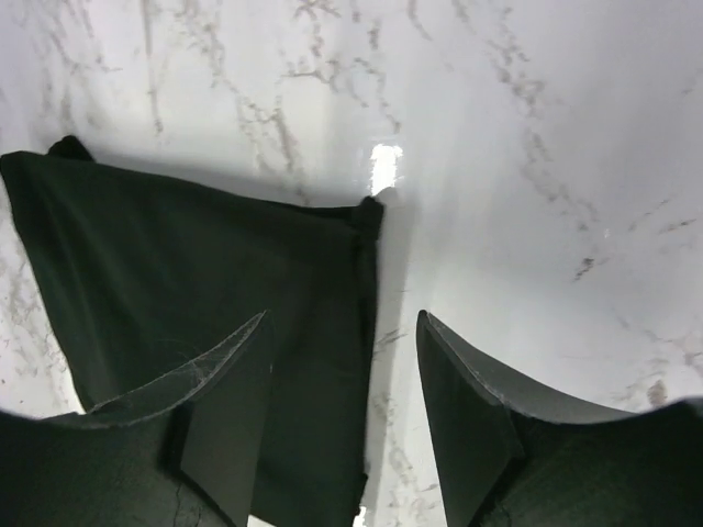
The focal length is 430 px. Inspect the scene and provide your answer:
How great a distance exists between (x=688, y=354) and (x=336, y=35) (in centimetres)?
17.2

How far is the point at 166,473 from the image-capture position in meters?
0.064

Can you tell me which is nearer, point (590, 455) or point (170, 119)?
point (590, 455)

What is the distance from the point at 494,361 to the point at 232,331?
0.475 ft

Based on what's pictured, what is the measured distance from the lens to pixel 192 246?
20.4 cm

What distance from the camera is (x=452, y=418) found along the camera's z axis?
0.334ft

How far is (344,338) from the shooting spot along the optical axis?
0.596 ft

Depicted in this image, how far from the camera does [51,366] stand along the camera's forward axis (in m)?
0.351

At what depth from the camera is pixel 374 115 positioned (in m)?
0.168

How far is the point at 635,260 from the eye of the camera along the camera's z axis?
0.476 feet

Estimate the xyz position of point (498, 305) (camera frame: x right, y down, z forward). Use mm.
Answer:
(59, 16, 171)

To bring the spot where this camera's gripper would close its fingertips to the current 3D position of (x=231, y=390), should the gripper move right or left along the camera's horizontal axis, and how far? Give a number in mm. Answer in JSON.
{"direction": "left", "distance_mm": 25}

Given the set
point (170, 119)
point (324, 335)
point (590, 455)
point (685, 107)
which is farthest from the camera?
point (170, 119)

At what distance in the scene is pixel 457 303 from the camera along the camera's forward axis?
178mm

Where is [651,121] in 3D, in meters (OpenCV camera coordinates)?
(0.093, -0.044, 0.131)

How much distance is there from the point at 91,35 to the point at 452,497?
261mm

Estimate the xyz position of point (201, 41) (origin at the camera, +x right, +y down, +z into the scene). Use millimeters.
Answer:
(-66, -100, 191)

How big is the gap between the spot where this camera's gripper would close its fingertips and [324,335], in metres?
0.038

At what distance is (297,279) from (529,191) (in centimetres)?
9.5

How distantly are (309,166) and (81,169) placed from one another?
0.442 ft

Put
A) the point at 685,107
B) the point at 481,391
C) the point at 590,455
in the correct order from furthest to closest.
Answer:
the point at 685,107 > the point at 481,391 > the point at 590,455

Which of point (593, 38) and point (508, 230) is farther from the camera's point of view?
point (508, 230)

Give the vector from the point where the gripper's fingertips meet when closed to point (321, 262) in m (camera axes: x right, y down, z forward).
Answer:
(-0.009, -0.021, 0.021)

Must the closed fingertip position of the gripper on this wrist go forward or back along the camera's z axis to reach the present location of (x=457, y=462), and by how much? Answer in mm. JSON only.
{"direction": "back", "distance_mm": 52}

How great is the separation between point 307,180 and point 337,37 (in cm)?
5.8

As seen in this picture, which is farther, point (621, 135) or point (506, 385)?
point (621, 135)

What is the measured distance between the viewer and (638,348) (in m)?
0.153
